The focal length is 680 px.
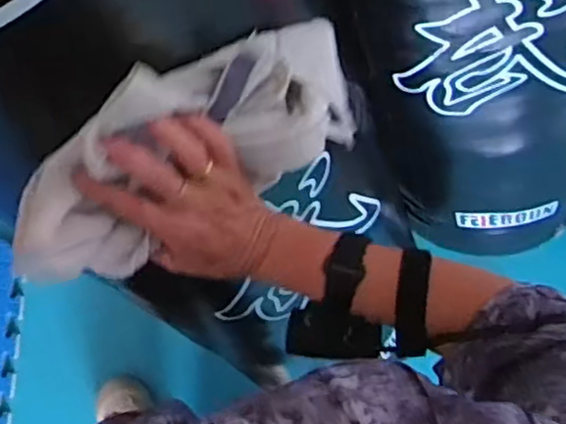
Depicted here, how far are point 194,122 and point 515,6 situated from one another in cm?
46.1

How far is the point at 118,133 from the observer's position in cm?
43.3

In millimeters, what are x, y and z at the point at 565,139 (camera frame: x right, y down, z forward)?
(452, -118, 1145)

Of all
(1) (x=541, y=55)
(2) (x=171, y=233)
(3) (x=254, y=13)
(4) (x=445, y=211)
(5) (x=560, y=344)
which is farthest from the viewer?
(4) (x=445, y=211)

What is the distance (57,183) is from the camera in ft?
1.495

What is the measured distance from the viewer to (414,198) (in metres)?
1.289

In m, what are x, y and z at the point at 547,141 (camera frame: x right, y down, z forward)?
(0.425, -0.115, 1.146)

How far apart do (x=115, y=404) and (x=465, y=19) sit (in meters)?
0.978

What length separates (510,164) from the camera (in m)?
1.196

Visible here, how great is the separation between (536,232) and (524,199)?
0.357 feet

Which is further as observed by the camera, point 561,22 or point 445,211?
point 445,211

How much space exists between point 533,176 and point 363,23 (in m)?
0.572

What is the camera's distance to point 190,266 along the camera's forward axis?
51.3 centimetres

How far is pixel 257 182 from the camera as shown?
52.7cm

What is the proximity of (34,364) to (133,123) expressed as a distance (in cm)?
114.4

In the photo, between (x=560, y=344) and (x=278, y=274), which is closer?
(x=560, y=344)

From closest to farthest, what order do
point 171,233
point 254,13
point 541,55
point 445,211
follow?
point 171,233 < point 254,13 < point 541,55 < point 445,211

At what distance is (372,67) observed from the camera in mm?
917

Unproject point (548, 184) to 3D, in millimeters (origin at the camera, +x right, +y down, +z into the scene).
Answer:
(481, -51, 1295)

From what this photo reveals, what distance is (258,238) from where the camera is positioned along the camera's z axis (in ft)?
1.673

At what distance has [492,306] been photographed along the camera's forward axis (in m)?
0.467

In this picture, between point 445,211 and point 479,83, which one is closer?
point 479,83

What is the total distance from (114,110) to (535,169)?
0.970 m
